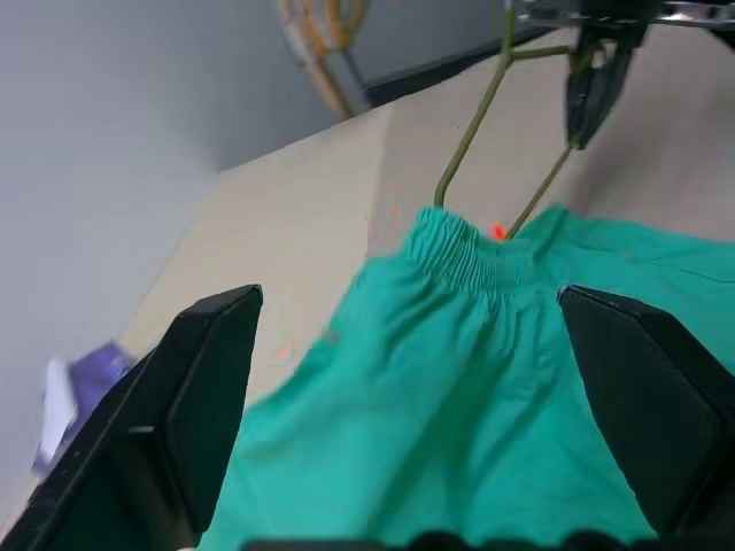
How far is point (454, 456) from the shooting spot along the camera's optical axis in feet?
0.87

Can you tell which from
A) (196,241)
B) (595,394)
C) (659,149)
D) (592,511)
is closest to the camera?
(595,394)

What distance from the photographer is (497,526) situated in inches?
9.37

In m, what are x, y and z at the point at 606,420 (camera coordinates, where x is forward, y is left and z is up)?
(0.087, -0.047, -0.028)

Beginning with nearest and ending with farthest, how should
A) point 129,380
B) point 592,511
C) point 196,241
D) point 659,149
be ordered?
point 129,380 → point 592,511 → point 659,149 → point 196,241

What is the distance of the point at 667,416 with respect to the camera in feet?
0.23

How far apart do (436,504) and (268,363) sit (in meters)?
0.23

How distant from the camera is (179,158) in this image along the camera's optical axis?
2.677 feet

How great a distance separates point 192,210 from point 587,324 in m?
0.82

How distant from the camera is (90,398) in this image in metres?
0.44

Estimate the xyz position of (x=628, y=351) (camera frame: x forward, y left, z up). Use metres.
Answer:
(0.080, -0.047, -0.014)

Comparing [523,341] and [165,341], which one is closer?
[165,341]

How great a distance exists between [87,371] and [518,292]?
44.6cm

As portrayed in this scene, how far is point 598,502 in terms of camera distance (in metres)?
0.23

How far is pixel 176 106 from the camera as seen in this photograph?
2.735ft

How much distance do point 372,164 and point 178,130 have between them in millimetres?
427

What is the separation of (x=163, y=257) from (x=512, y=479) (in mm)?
661

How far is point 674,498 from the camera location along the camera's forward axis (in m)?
0.07

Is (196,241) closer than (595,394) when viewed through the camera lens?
No

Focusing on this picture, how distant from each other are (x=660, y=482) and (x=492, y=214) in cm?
36.5

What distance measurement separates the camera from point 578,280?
30.5cm

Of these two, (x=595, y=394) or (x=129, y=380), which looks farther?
(x=595, y=394)

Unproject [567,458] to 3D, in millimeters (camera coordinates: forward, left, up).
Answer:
(246, -111, -100)
